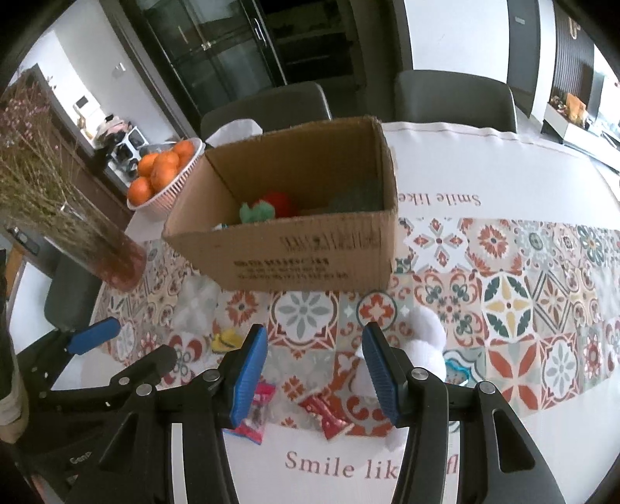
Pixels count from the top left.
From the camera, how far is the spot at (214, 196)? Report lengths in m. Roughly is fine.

Approx. 0.31 m

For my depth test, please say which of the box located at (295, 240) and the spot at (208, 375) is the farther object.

The box located at (295, 240)

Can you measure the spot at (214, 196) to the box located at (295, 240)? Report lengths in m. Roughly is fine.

Approx. 0.18 m

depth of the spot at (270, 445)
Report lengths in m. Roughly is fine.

Approx. 0.23 m

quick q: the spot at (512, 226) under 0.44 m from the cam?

Yes

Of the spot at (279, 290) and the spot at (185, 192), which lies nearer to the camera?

The spot at (185, 192)

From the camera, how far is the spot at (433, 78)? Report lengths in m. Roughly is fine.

Approx. 0.40 m

